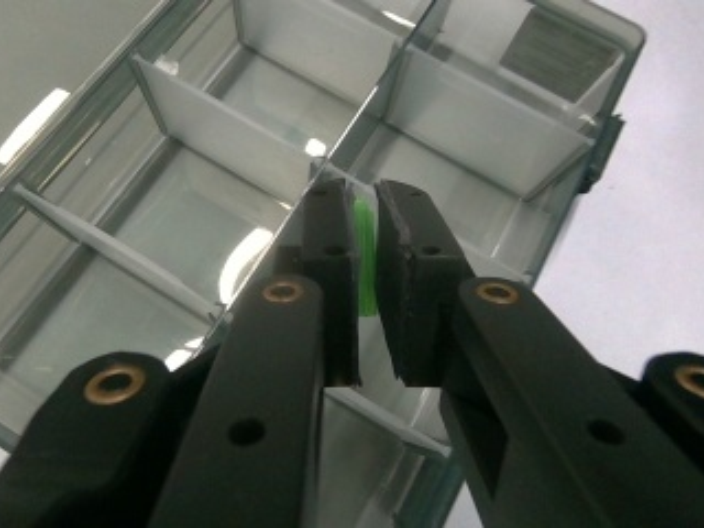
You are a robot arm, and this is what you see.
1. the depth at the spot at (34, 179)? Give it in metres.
~0.122 m
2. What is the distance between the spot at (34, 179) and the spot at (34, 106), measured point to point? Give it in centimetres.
~5.2 cm
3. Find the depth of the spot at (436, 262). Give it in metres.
~0.082 m
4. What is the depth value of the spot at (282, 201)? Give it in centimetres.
~16.6 cm
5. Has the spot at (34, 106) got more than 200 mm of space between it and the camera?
Nope
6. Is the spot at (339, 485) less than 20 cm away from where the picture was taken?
Yep
